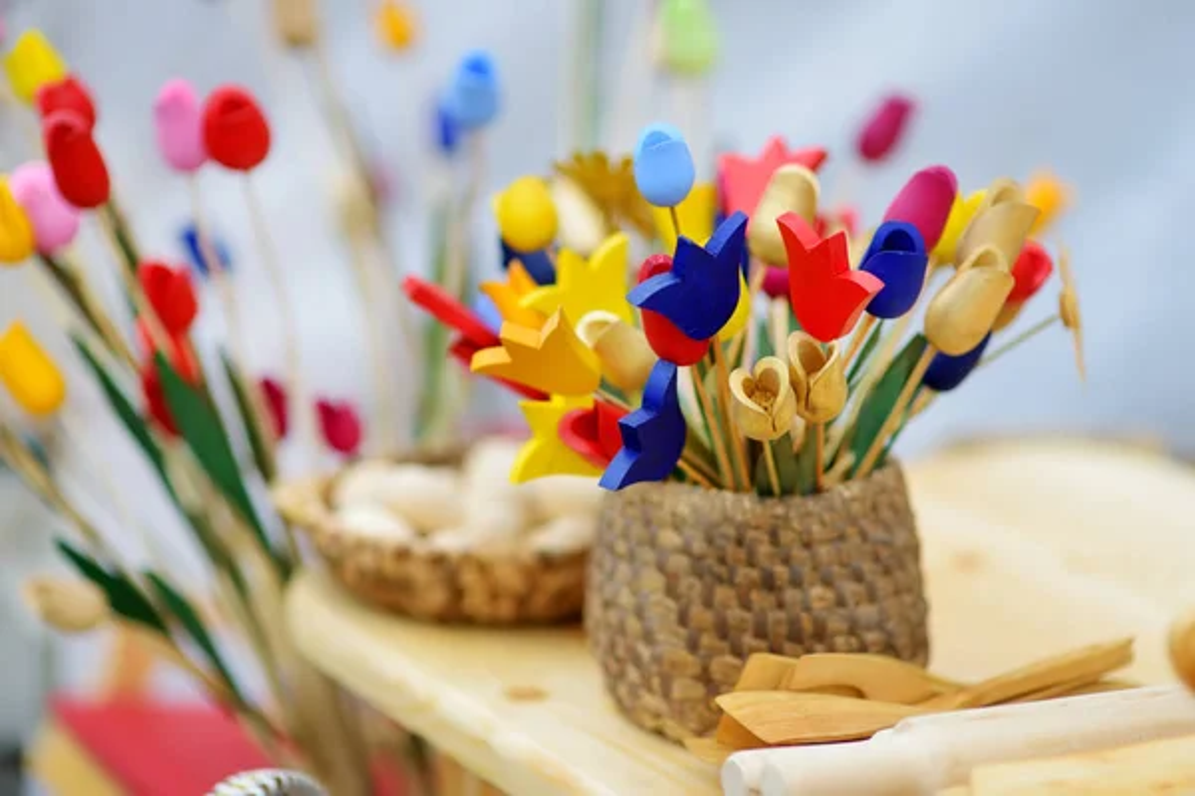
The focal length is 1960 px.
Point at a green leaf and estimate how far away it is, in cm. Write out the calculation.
Location: (208, 442)
Endpoints: (158, 353), (271, 554)
Size in pixels = sqrt((271 - 158)^2 + (554 - 353)^2) = 231 px
Real size ≈ 12.4 cm
Distance = focal length * real size / size in pixels = 1960 * 12.4 / 231 = 105.2 cm
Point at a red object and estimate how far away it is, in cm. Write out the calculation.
Location: (825, 281)
Endpoints: (791, 213), (849, 333)
Size in pixels = sqrt((849 - 791)^2 + (333 - 213)^2) = 133 px
Real size ≈ 5.2 cm
Distance = focal length * real size / size in pixels = 1960 * 5.2 / 133 = 76.6 cm
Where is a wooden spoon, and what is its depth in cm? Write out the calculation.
Location: (809, 717)
Endpoints: (716, 701), (927, 711)
Size in pixels = sqrt((927 - 716)^2 + (711 - 701)^2) = 211 px
Real size ≈ 8.7 cm
Distance = focal length * real size / size in pixels = 1960 * 8.7 / 211 = 80.8 cm
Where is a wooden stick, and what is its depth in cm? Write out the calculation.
Location: (285, 319)
Endpoints: (247, 174), (315, 448)
Size in pixels = sqrt((315 - 247)^2 + (448 - 174)^2) = 282 px
Real size ≈ 17.3 cm
Distance = focal length * real size / size in pixels = 1960 * 17.3 / 282 = 120.2 cm
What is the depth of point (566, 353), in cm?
80.5
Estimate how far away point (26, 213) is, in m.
0.960
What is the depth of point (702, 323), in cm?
76.2
